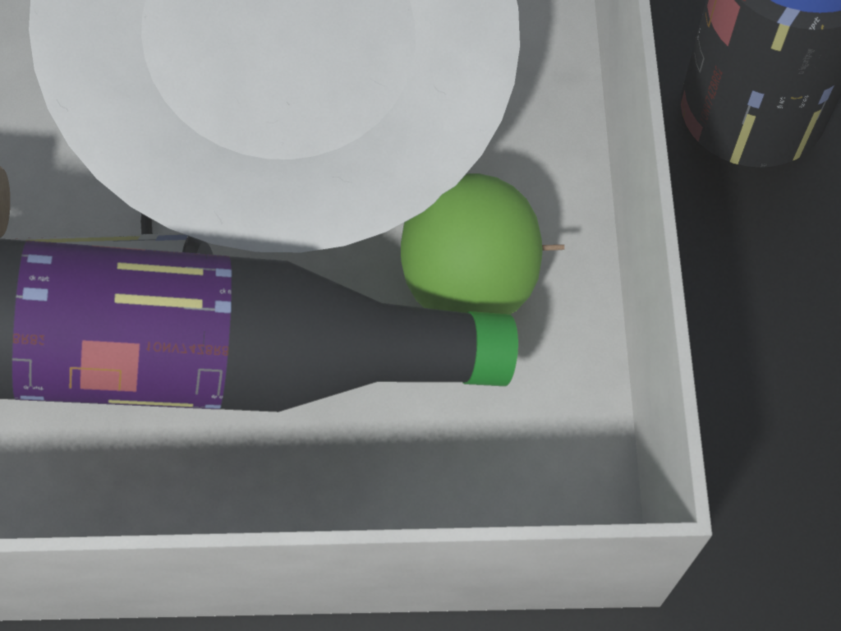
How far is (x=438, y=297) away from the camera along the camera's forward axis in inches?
19.95

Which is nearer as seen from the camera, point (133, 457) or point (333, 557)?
point (333, 557)

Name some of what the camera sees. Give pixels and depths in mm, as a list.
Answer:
- bottle (218,332): 434 mm

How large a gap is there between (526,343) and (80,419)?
0.206 metres

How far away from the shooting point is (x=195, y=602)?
0.476 m

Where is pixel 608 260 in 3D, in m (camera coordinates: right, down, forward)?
(0.089, -0.026, 0.561)

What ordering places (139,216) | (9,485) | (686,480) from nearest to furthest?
(686,480) < (9,485) < (139,216)

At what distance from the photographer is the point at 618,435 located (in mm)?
525

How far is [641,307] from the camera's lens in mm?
494

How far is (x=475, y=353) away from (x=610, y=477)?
9.3 cm

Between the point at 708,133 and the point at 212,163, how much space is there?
238 millimetres

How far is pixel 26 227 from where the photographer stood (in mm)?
582

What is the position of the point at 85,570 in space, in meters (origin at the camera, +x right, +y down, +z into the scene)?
(-0.119, 0.091, 0.422)

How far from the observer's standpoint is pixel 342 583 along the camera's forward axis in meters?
0.447

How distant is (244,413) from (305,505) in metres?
0.052

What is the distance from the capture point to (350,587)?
45.4 centimetres

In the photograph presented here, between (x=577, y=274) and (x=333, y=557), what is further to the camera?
(x=577, y=274)

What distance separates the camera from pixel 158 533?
515 millimetres
